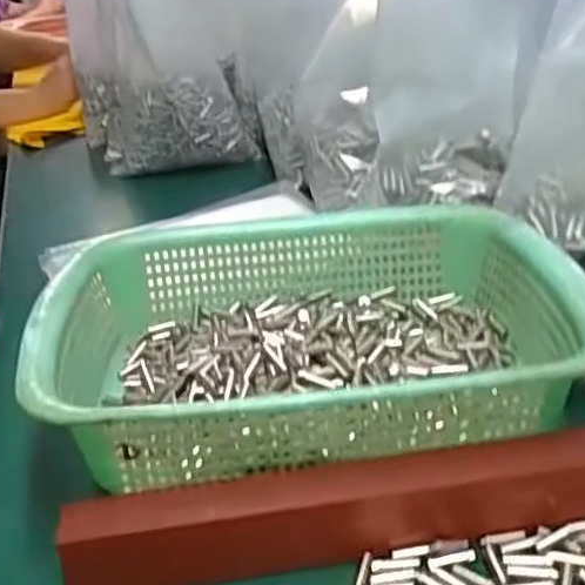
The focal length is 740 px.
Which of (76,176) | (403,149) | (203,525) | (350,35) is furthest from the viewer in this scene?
(76,176)

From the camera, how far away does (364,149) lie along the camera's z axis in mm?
681

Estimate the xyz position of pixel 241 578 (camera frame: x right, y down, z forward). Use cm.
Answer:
(-2.3, 12.9, 33.1)

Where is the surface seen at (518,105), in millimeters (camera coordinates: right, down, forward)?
(163, -135, 536)

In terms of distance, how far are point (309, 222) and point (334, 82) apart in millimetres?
270

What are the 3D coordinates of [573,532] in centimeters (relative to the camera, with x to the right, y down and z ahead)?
(12.7, 10.8, 33.2)

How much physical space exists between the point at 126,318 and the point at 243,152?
0.430 metres

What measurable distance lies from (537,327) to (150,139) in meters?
0.551

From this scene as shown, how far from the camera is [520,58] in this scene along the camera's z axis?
52.6 cm

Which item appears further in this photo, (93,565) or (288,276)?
(288,276)

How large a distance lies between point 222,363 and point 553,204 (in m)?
0.240

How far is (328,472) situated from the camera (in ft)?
1.106

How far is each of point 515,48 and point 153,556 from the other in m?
0.421

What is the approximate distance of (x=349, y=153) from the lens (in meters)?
0.679

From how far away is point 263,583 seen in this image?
13.07 inches

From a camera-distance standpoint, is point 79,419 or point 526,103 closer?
point 79,419

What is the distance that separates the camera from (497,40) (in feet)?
1.812

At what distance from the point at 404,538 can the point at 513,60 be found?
0.358m

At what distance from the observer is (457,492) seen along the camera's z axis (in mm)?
323

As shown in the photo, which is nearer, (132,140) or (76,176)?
(132,140)

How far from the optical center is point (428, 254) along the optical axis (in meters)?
0.522

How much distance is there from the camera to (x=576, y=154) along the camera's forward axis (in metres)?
0.547

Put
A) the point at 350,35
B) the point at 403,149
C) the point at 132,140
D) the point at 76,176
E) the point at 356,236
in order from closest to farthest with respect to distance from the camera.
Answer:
the point at 356,236 < the point at 403,149 < the point at 350,35 < the point at 132,140 < the point at 76,176
